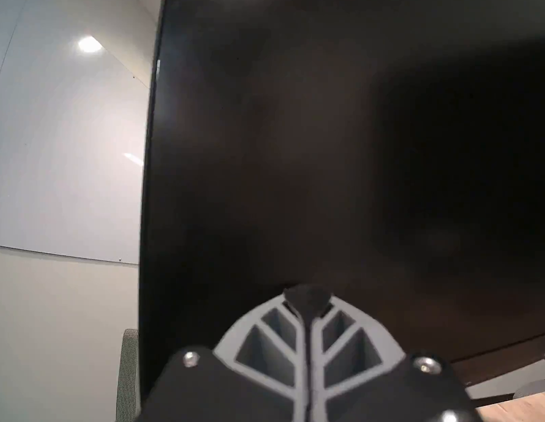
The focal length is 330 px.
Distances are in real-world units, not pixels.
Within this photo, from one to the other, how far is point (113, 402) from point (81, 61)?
174.1 centimetres

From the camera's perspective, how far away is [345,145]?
6.07 inches

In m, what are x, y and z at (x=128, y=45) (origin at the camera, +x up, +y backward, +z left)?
(1.093, -2.130, 0.973)

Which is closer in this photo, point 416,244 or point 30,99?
point 416,244

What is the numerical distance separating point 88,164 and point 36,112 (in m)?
0.374

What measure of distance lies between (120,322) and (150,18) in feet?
7.144

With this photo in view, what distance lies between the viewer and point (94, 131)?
5.757 ft

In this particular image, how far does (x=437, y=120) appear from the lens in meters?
0.169

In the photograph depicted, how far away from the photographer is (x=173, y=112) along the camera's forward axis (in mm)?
138

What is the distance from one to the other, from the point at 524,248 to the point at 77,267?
5.703 ft

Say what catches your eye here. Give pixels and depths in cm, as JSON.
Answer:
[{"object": "monitor", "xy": [394, 106], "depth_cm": 16.4}]

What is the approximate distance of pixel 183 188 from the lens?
136 millimetres

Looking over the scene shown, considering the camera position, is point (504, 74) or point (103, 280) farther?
point (103, 280)

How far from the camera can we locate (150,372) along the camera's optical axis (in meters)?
0.123

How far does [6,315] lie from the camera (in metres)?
1.134

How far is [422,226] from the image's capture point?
0.513ft

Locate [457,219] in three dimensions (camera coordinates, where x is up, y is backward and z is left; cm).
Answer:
(-0.5, -16.2, -9.7)

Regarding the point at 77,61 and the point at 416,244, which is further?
the point at 77,61
